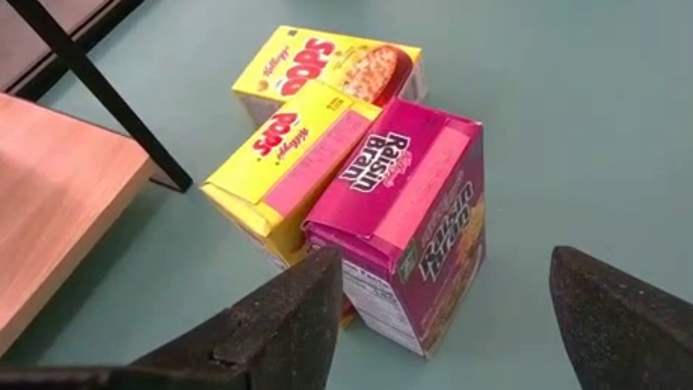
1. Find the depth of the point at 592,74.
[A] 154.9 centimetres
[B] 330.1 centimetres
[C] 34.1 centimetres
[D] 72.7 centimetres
C
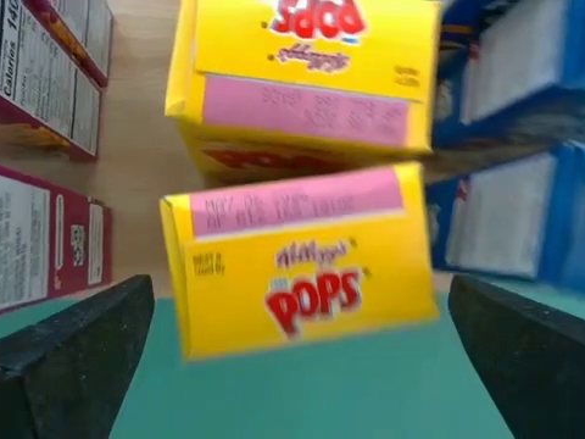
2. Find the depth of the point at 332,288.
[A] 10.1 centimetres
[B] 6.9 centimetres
A
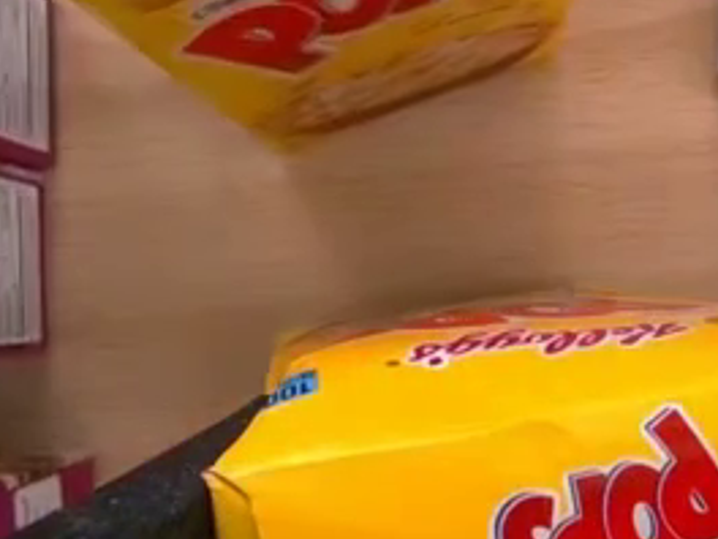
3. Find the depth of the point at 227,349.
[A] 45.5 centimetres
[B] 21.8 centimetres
B
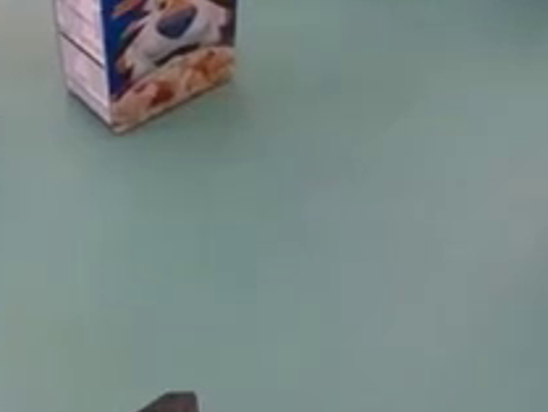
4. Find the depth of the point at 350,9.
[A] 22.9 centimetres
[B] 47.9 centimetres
B
